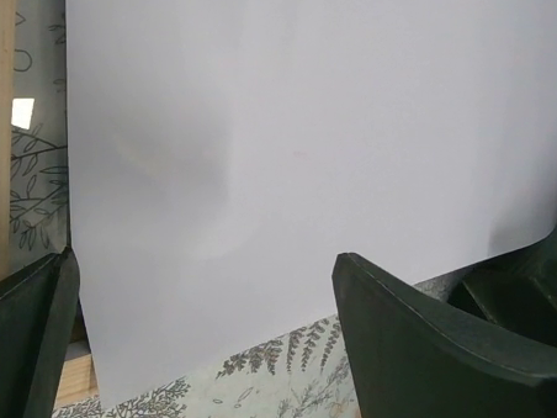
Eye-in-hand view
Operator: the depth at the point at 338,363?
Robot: 30.4 centimeters.
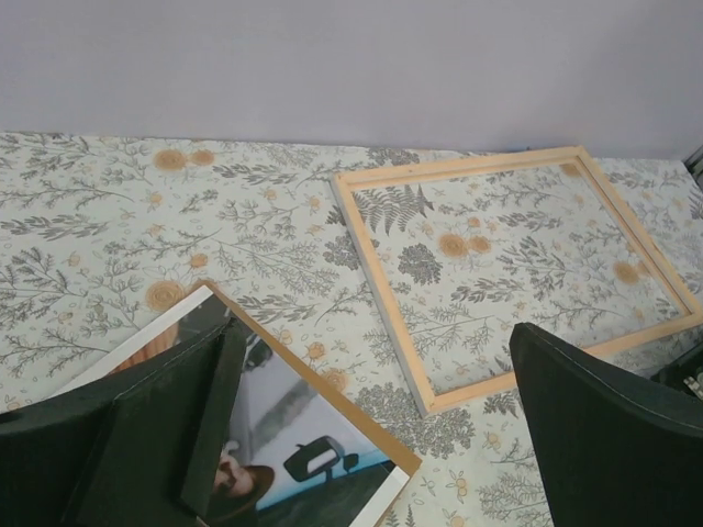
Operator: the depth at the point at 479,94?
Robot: 65.3 centimeters.
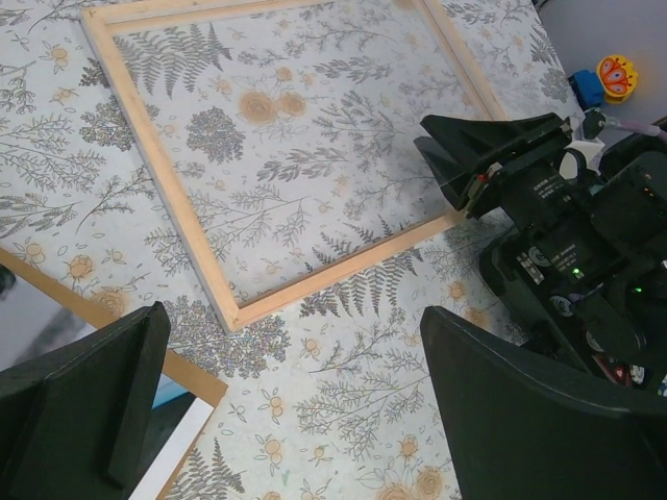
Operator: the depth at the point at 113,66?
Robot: 40.2 centimeters.
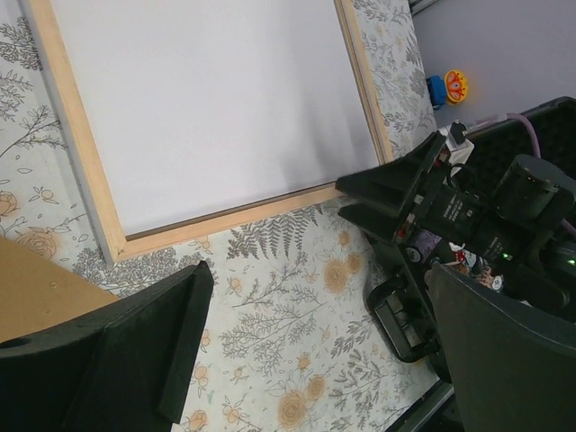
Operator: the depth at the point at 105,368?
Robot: 8.2 centimeters.
